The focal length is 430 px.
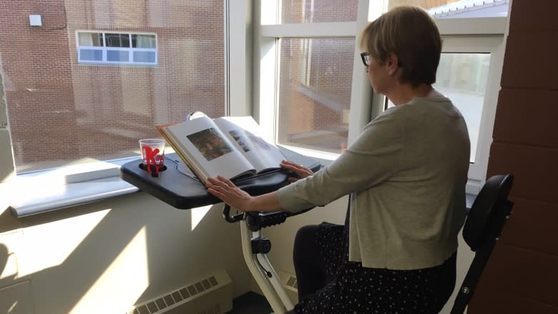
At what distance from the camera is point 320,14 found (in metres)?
2.15

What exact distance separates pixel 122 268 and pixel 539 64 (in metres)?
1.78

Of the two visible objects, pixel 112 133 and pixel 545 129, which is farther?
pixel 112 133

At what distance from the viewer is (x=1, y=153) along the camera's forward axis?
1.54 meters

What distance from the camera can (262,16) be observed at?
2.29 m

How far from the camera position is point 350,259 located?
1.13 m

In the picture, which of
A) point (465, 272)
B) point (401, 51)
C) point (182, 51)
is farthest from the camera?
point (182, 51)

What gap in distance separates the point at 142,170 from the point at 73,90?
701 millimetres

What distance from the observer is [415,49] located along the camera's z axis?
108cm

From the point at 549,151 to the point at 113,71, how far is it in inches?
67.3

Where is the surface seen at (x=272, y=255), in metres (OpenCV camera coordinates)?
(-0.04, 0.55, 2.40)

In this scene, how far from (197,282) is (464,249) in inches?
50.0

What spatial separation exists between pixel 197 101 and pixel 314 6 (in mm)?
764

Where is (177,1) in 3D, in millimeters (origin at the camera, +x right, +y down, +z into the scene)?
(-481, -736, 2043)

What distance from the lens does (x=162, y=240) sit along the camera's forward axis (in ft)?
6.65

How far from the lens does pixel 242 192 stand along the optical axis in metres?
1.21

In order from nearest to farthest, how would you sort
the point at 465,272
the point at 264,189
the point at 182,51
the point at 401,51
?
1. the point at 401,51
2. the point at 264,189
3. the point at 465,272
4. the point at 182,51

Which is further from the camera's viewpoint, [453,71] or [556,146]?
[453,71]

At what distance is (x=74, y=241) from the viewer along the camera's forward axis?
172 cm

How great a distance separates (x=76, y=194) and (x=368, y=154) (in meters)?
1.20

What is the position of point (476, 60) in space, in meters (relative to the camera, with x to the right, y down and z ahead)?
(0.81, -0.40, 1.78)

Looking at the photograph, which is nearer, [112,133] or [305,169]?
[305,169]

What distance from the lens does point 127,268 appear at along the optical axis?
192cm
